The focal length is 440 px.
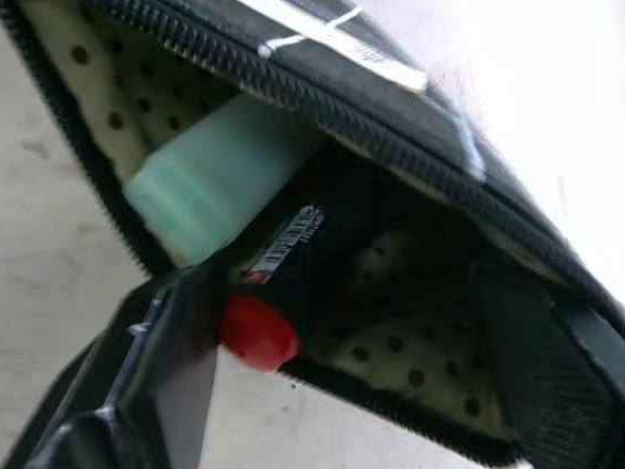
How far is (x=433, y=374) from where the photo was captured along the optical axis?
0.101 meters

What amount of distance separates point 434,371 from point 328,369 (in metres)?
0.025

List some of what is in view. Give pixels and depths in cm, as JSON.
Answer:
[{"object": "red marker", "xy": [275, 276], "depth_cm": 9.2}, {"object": "highlighter", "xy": [212, 180], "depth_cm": 9.7}]

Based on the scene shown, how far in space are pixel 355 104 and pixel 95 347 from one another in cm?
5.3

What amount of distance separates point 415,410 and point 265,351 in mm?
37

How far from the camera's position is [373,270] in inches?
4.35

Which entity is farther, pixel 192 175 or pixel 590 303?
pixel 192 175

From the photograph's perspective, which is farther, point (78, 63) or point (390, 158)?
point (78, 63)

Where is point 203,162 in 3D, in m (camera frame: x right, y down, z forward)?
(-0.024, -0.016, 0.096)

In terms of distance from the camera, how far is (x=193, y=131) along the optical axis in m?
0.097

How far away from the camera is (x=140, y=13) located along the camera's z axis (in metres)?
0.064

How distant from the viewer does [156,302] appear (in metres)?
0.072

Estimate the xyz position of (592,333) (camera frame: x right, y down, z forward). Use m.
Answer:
(0.041, 0.014, 0.065)

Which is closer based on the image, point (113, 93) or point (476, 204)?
point (476, 204)

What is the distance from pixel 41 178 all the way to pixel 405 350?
0.410 ft

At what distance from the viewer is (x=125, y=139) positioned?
0.101 meters

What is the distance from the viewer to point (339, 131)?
0.065 meters

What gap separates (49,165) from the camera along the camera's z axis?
0.460 ft
